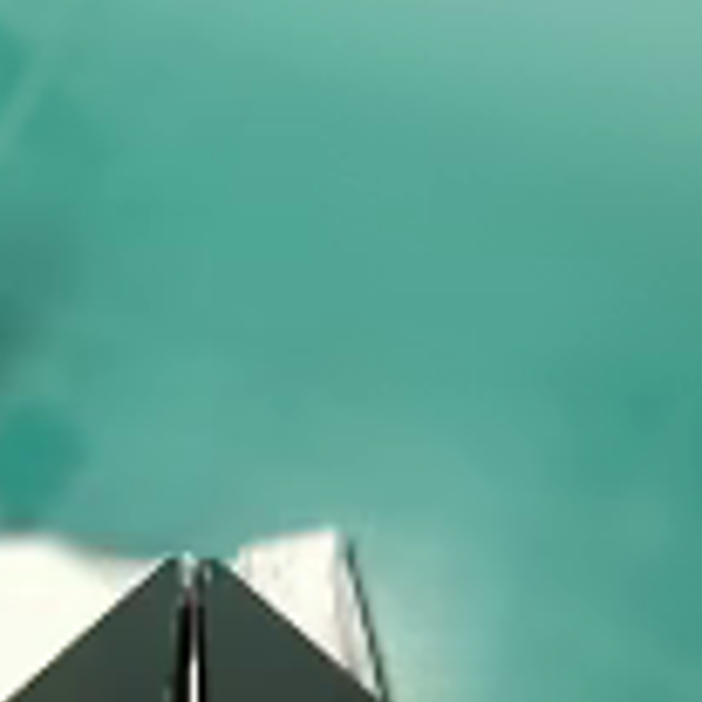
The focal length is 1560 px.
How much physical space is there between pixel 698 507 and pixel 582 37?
0.197m

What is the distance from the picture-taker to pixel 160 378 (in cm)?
61.3

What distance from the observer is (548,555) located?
1.800ft

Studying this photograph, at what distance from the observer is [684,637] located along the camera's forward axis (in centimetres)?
53.0

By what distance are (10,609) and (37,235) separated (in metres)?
0.179

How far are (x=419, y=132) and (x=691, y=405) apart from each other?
0.155 meters

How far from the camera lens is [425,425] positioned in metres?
0.578

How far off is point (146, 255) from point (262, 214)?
0.050 metres

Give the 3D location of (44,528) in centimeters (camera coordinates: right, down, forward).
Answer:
(-11.9, 6.9, 59.8)

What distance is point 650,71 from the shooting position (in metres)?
0.620

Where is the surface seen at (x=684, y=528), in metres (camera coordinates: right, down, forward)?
(0.110, 0.059, 0.544)

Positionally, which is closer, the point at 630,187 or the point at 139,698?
the point at 139,698

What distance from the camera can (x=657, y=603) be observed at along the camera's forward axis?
1.759 ft

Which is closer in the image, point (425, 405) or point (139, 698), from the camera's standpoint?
point (139, 698)

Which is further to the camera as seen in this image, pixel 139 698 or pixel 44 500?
pixel 44 500

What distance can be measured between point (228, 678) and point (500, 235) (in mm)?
483

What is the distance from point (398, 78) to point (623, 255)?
122mm

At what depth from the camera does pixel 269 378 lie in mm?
600

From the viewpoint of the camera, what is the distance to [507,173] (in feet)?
2.021

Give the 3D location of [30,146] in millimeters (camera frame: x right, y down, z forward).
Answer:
(-140, -90, 676)

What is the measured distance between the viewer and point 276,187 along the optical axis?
638 millimetres
